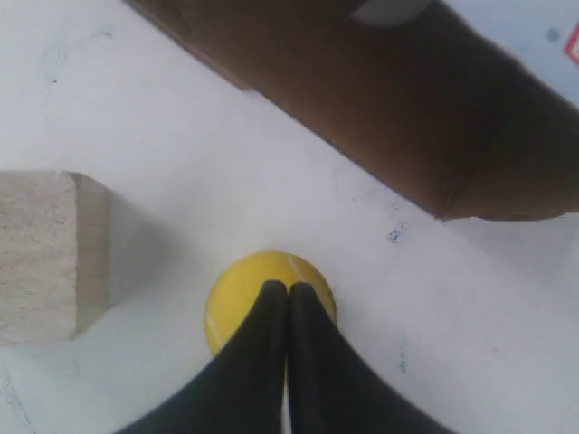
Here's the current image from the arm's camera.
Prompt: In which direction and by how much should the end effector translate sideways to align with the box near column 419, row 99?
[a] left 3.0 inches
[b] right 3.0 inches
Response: [b] right 3.0 inches

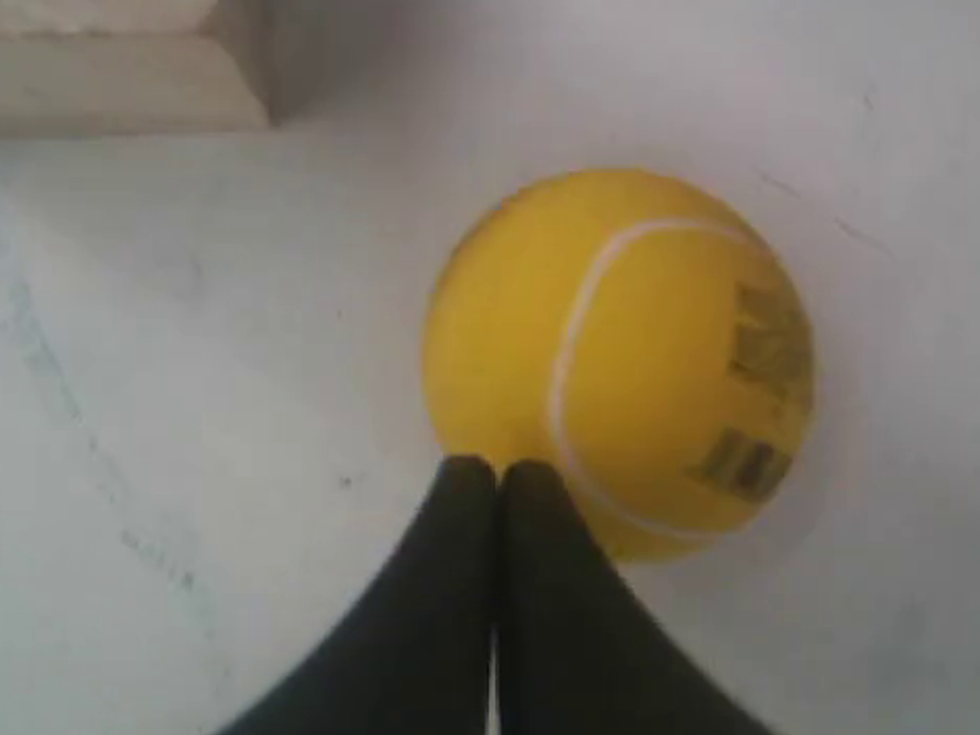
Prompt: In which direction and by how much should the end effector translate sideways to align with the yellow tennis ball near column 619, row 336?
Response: Right 0.6 inches

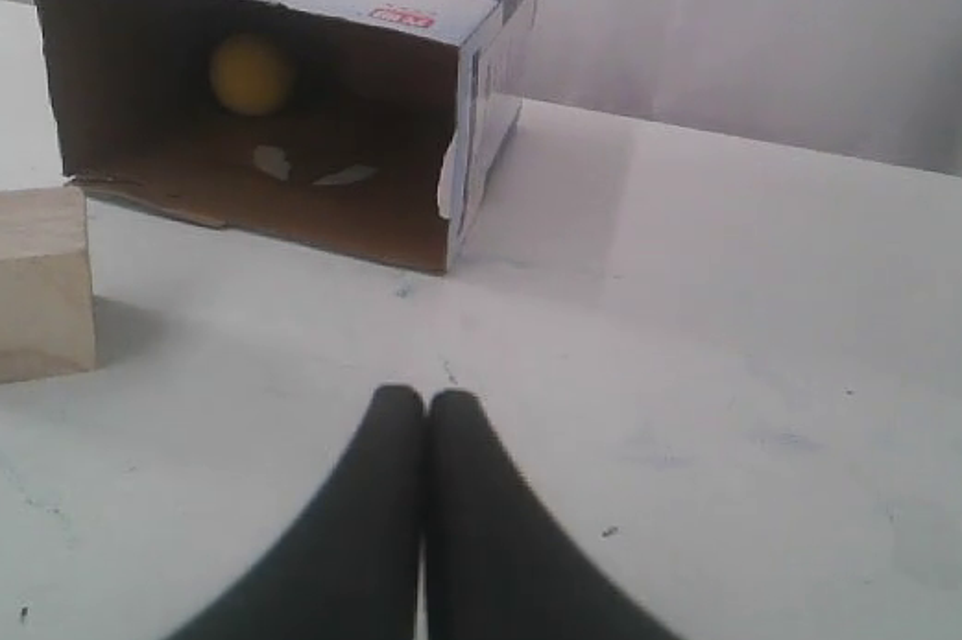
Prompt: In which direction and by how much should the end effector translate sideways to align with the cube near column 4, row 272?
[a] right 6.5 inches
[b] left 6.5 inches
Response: [b] left 6.5 inches

